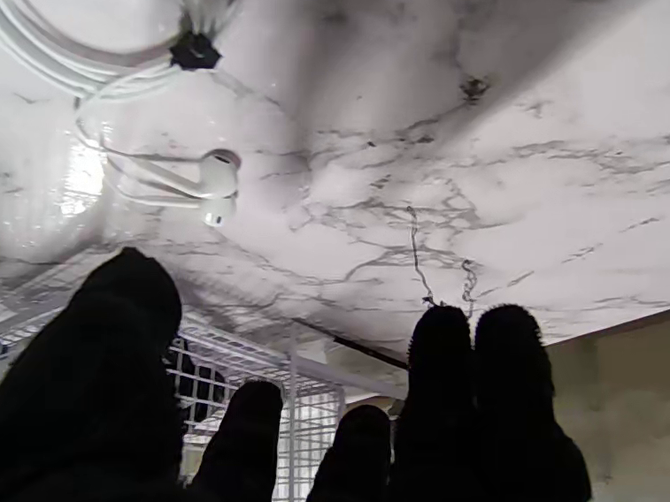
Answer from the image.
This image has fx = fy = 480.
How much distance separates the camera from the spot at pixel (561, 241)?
Roughly 26cm.
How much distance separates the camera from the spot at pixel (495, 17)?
Roughly 14cm.
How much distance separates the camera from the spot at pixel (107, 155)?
Roughly 18cm.
